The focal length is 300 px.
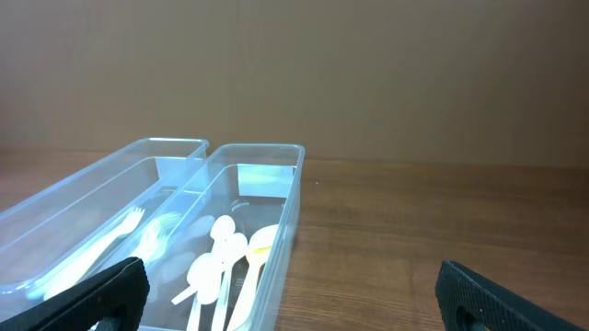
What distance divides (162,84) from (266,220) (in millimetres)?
400

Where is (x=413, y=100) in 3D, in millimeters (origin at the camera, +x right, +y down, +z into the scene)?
(228, -119, 556)

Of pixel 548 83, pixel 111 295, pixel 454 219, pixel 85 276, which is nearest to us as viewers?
pixel 111 295

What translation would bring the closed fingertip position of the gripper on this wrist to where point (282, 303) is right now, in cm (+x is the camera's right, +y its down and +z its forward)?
(-0.9, 11.1, 21.5)

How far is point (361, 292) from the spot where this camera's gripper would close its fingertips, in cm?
25.9

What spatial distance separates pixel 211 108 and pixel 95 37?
0.28 m

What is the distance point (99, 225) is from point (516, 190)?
25.79 inches

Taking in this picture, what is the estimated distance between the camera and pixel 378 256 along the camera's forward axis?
36.8cm

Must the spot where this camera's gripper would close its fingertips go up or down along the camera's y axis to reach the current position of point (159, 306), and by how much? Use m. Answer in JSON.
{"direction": "down", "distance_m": 0.115}

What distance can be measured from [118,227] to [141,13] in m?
0.42

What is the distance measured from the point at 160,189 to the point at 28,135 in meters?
0.52

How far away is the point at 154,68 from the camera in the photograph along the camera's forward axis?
0.62 metres

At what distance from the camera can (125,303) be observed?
0.08 meters

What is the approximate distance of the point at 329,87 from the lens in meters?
0.57

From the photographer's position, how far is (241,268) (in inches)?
13.74

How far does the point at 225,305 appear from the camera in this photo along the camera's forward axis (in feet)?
0.99

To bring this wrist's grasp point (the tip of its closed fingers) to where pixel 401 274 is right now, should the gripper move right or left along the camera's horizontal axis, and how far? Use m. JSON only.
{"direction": "right", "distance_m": 0.126}

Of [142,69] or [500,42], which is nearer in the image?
[500,42]

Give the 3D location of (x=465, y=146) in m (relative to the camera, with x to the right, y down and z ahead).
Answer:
(0.337, -0.035, 0.577)

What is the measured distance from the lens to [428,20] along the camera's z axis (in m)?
0.49

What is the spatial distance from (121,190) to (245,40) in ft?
1.12

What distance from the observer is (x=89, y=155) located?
710 millimetres

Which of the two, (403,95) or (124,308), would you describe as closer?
(124,308)

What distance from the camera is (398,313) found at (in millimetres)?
294

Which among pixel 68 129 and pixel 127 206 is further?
pixel 68 129

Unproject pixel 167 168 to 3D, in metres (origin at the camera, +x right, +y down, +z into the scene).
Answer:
(-0.218, 0.008, 0.520)

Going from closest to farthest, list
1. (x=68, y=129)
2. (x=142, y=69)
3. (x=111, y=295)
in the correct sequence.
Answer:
(x=111, y=295)
(x=142, y=69)
(x=68, y=129)
